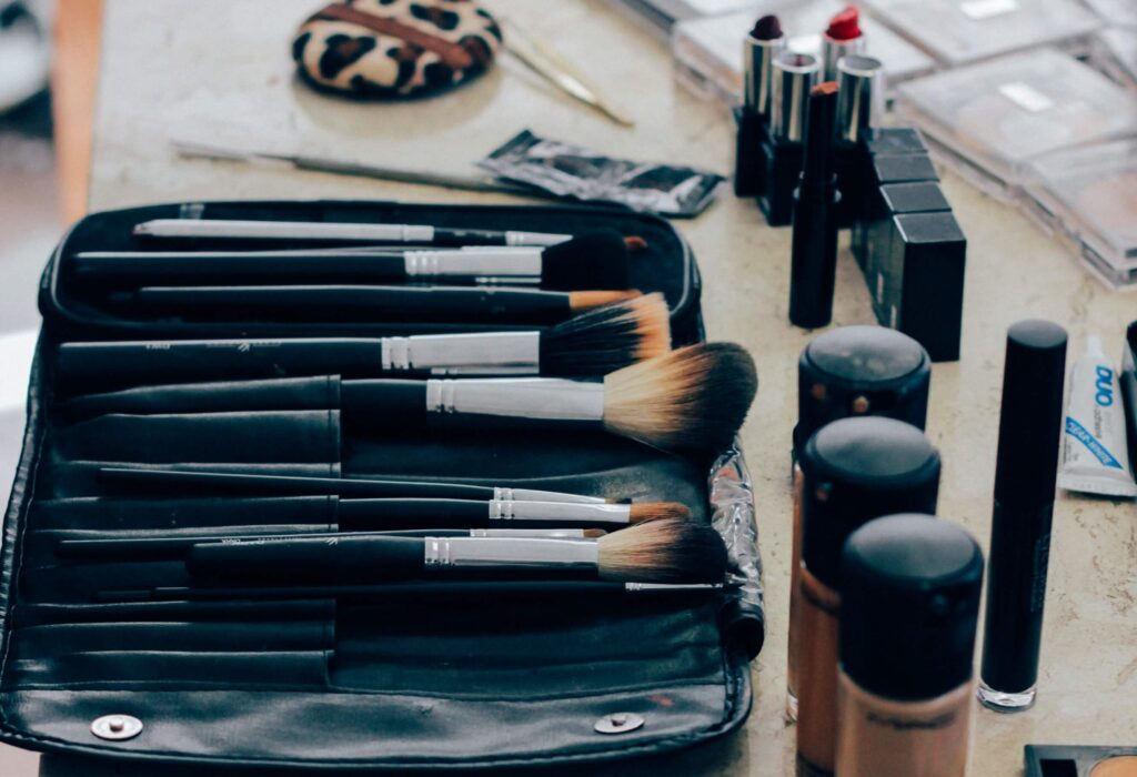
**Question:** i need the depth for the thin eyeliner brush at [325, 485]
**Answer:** about 28.6 inches

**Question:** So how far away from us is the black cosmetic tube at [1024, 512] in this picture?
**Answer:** about 25.1 inches

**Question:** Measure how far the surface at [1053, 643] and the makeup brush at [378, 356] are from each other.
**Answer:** about 9.4 inches

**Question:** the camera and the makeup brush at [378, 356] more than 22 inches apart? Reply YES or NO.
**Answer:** YES

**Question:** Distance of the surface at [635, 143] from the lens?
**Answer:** about 39.7 inches

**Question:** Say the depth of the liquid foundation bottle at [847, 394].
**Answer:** about 25.0 inches

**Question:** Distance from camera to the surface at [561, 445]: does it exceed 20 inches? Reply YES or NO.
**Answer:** YES

